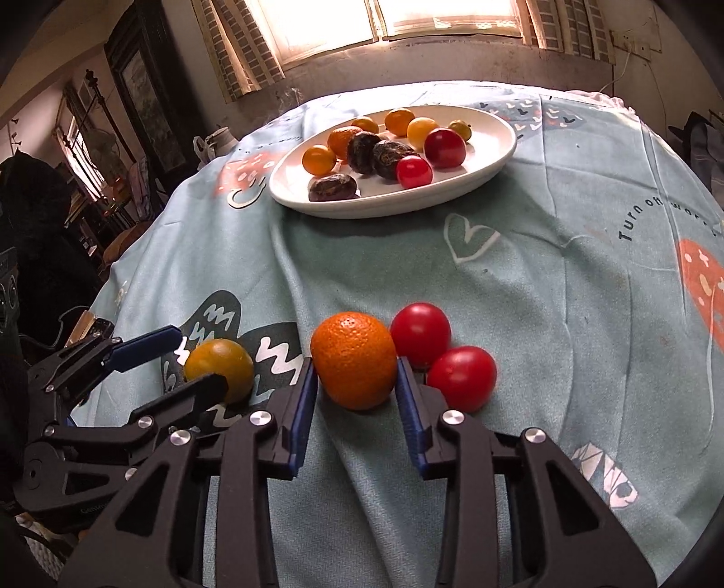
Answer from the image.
Q: What's the camera depth reading for the orange located at 354,359 in centimeters?
A: 10.5 cm.
Q: At what distance from the camera does the surface at 172,396 appear in centimeters?
A: 10.0 cm.
Q: What's the camera's distance to the surface at 482,134 in centimeters?
A: 24.7 cm.
Q: The surface at 276,186 and the surface at 381,127: how much farther off is the second one in centimeters?
A: 7.7 cm.
Q: Find the depth of the surface at 598,315. (Unit: centimeters)
A: 11.4 cm.
Q: camera to the surface at 418,523 distance pls
(Unit: centimeters)
A: 8.4 cm.
Q: How far is the surface at 370,340 located from the orange located at 354,359 in centimeters?
A: 1.0 cm.
Q: please estimate depth for the surface at 370,340
(Unit: centimeters)
A: 10.9 cm.
